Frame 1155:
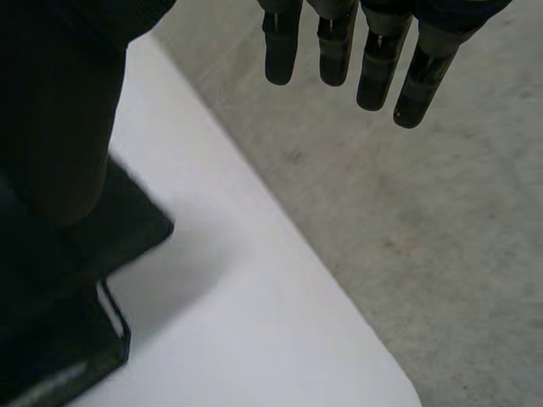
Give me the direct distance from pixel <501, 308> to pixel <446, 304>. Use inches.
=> roughly 2.9 inches
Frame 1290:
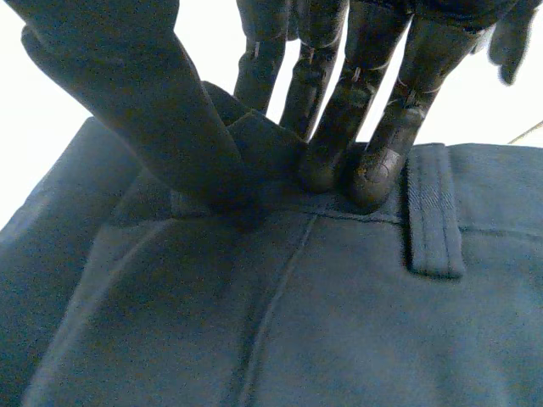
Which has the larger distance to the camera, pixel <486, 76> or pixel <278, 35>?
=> pixel <486, 76>
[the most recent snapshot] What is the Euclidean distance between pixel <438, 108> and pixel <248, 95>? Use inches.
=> roughly 25.4 inches
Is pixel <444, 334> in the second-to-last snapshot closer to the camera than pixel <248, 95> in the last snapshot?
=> nope
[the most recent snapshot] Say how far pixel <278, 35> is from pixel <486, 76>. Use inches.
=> roughly 26.6 inches
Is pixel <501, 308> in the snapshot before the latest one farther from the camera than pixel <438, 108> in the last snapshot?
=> nope
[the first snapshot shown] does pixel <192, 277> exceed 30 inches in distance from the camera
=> nope
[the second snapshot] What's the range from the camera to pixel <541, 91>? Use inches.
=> roughly 27.2 inches
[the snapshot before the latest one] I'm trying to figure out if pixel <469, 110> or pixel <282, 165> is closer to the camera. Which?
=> pixel <469, 110>
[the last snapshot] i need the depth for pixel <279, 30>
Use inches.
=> roughly 5.8 inches
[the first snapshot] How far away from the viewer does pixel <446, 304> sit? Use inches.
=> roughly 20.2 inches
